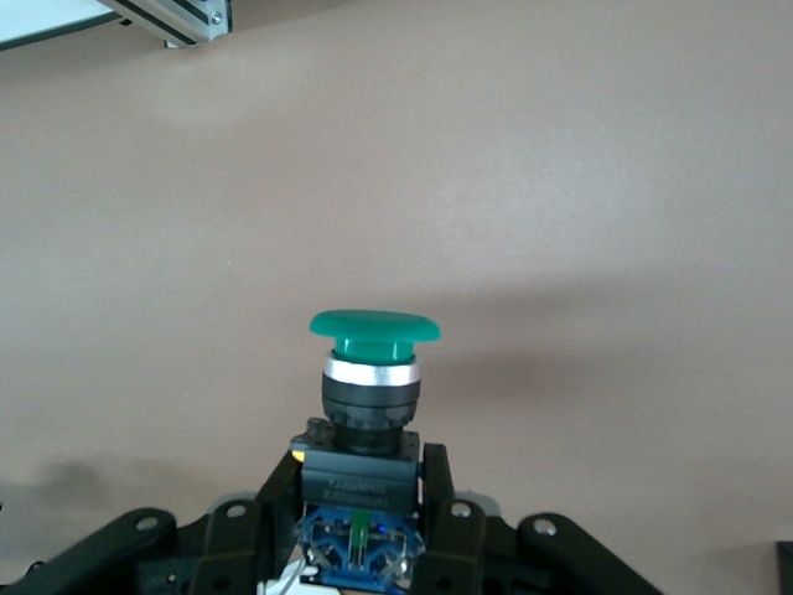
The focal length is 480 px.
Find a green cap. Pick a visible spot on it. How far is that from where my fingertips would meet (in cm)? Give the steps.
Where the fingertips would meet: pixel (368, 474), depth ≈ 16.4 cm
Green cap: pixel (376, 337), depth ≈ 13.5 cm
Forward = object depth − fingertip depth = 13.5 − 16.4 = -2.9 cm
Right of the fingertips ≈ 0.4 cm
Down from the fingertips ≈ -4.9 cm
Straight-line distance = √(forward² + right² + down²) = √((-2.9)² + 0.4² + (-4.9)²) = 5.7 cm
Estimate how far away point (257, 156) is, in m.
0.496
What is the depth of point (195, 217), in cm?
52.0
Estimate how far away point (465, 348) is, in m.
0.469
